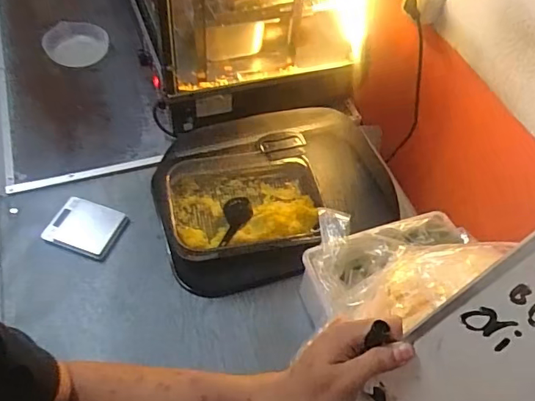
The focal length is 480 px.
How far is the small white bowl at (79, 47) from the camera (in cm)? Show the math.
Endpoints: (41, 43), (109, 43)
Actual size ≈ 18.0 cm
Size in the image = 109 - 41 = 68 px
Distance from the camera = focal length · actual size / size in the image = 480 · 18.0 / 68 = 127.1 cm
